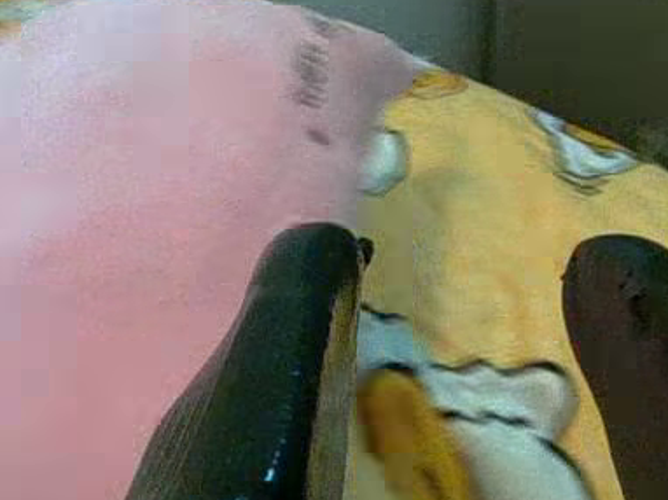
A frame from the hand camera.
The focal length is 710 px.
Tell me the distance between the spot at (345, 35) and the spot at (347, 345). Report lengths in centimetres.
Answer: 33.9 centimetres
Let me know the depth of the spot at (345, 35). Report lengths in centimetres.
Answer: 39.7 centimetres
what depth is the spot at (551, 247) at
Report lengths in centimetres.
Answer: 48.0 centimetres
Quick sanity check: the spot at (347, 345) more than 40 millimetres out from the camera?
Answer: yes
